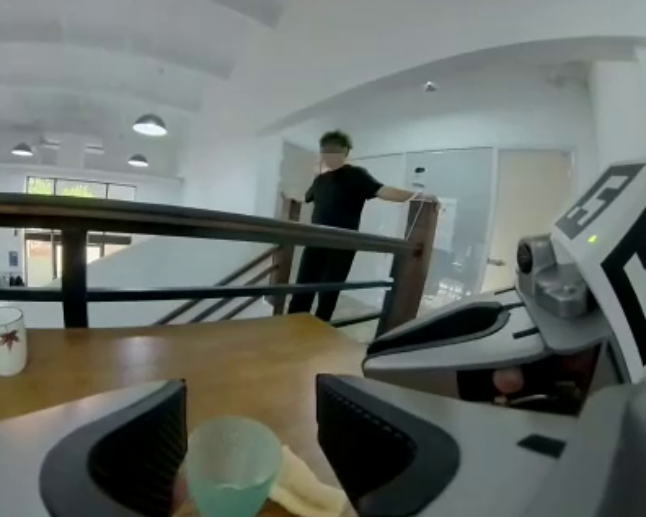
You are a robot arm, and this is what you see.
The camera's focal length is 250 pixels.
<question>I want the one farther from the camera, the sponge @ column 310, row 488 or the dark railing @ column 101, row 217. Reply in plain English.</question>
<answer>Ranking the sponge @ column 310, row 488 and the dark railing @ column 101, row 217 by depth, the farther comes out as the dark railing.</answer>
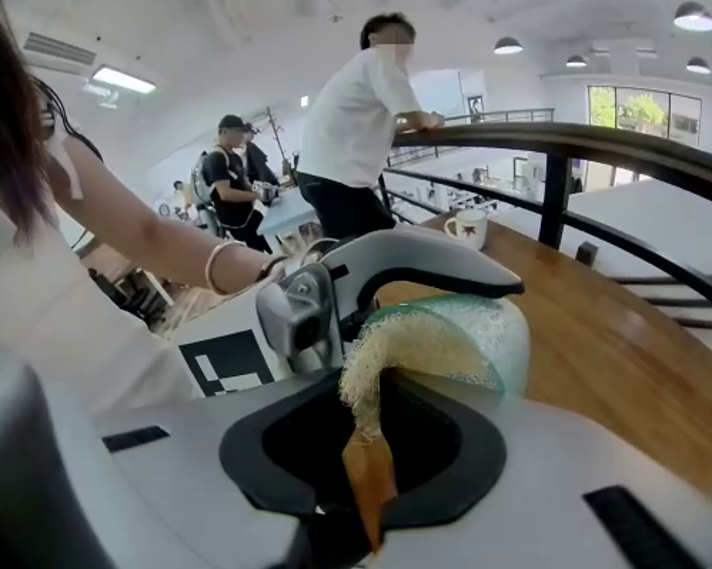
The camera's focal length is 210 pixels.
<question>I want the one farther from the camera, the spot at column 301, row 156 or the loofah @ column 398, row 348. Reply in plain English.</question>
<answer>Ranking the spot at column 301, row 156 and the loofah @ column 398, row 348 by depth, the farther comes out as the spot at column 301, row 156.</answer>
